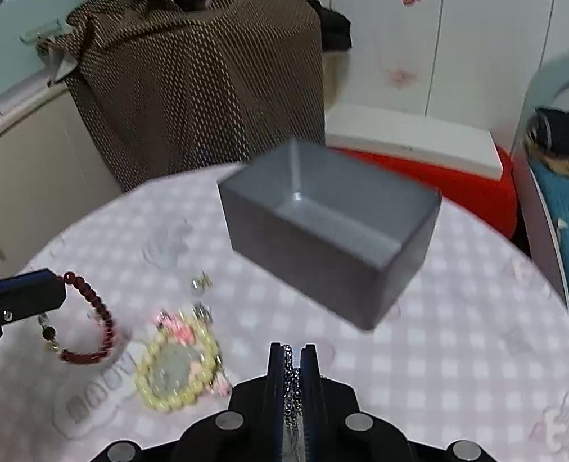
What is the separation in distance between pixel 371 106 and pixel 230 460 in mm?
1400

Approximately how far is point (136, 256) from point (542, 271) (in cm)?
93.6

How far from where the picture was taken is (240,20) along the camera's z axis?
2.059 feet

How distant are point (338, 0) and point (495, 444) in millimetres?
1338

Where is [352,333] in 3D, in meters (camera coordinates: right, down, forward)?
(0.048, 0.071, 0.233)

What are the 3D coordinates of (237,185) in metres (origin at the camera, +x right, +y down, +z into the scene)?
(-0.037, -0.037, 0.276)

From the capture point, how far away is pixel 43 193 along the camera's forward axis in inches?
28.56

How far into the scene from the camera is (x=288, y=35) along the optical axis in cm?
74.8

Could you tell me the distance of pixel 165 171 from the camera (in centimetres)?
84.3

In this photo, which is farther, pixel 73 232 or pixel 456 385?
pixel 73 232

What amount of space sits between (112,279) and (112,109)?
0.661 m

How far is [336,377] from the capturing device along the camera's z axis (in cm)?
20.9

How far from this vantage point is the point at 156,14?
87.7 cm

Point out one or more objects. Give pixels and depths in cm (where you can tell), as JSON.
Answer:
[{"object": "brown patterned cloth", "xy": [201, 71], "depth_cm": 60.3}, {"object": "open grey box", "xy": [335, 234]}, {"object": "round table", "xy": [459, 380], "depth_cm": 19.6}, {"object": "silver chain", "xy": [290, 386]}, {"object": "red box", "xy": [448, 172], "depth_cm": 101.0}]

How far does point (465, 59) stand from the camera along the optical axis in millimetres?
1031

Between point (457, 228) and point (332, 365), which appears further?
point (457, 228)

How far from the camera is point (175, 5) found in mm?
909
